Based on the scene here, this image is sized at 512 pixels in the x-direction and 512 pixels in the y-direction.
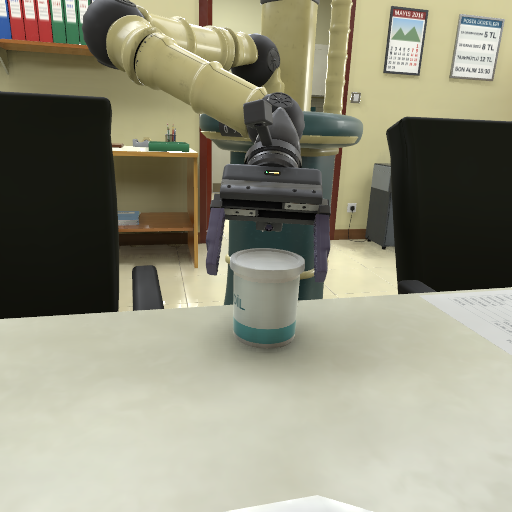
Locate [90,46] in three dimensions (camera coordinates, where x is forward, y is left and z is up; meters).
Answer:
(0.624, 0.249, 0.315)

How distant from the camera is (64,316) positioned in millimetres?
470

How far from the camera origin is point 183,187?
3.40 meters

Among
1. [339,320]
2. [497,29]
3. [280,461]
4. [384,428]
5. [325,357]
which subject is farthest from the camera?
[497,29]

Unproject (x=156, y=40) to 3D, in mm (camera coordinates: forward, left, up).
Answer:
(556, 134, 289)

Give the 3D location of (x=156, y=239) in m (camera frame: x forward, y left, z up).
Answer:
(3.465, 0.832, 0.138)

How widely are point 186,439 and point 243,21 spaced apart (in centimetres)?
697.7

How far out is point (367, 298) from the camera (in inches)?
21.78

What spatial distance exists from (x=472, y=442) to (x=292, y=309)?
0.19 m

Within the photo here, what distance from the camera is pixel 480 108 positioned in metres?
3.81

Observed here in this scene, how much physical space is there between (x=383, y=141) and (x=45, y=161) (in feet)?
10.98

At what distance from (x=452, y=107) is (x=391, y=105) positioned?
613mm

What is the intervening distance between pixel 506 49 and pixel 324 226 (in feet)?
14.16

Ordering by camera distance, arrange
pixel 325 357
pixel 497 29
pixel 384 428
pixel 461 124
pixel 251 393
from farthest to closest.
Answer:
pixel 497 29
pixel 461 124
pixel 325 357
pixel 251 393
pixel 384 428

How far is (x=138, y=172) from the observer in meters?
3.29

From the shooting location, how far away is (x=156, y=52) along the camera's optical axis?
1.819 ft

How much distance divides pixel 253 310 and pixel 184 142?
9.184 ft

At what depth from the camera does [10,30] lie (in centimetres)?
258.8

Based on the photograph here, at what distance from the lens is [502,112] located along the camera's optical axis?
387.7 centimetres

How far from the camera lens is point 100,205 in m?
0.88

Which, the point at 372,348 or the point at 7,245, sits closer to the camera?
the point at 372,348

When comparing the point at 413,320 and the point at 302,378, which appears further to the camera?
the point at 413,320

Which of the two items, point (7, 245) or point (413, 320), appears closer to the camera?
point (413, 320)
